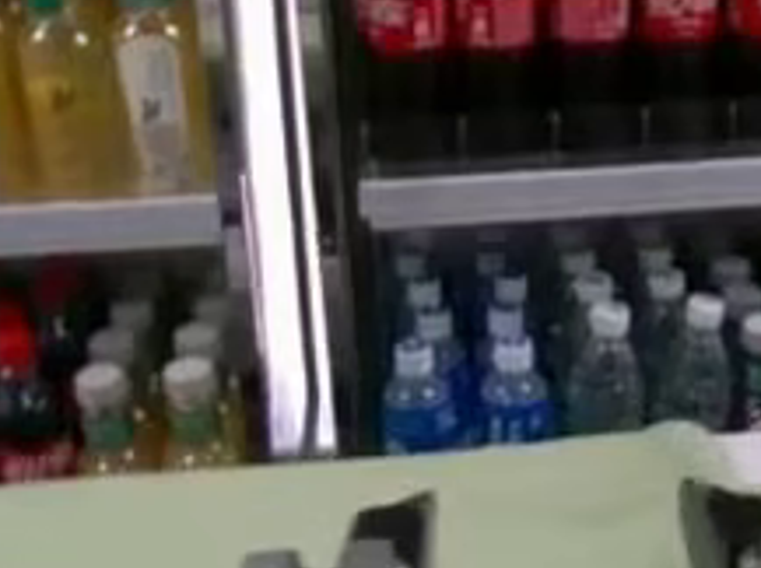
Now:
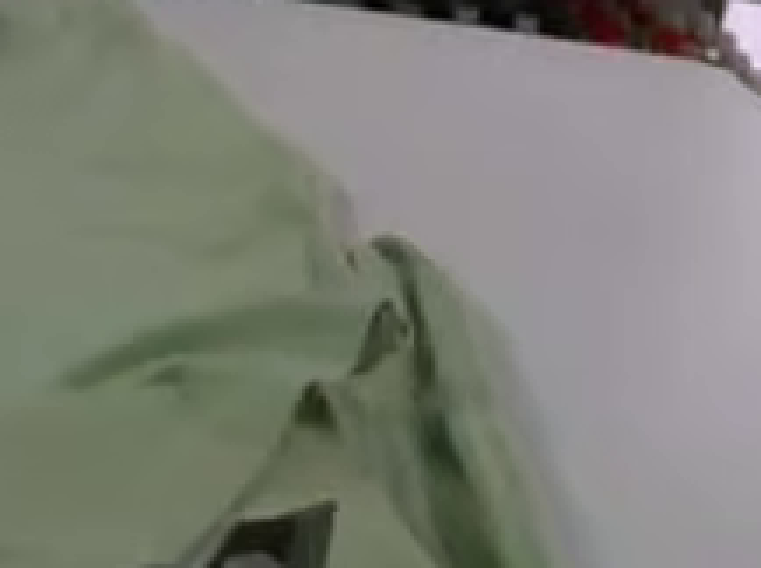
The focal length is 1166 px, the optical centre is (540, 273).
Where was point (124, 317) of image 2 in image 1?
out of view
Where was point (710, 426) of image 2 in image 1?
out of view
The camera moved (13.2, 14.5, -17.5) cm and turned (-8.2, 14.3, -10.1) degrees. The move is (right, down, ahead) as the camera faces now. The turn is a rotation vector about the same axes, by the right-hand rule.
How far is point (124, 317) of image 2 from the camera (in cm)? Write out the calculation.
Match in image 1: out of view, so can't triangulate
Depth by eye ~ 33.0 cm
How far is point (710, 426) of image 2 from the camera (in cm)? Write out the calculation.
Match in image 1: out of view, so can't triangulate
Depth by eye ~ 36.7 cm
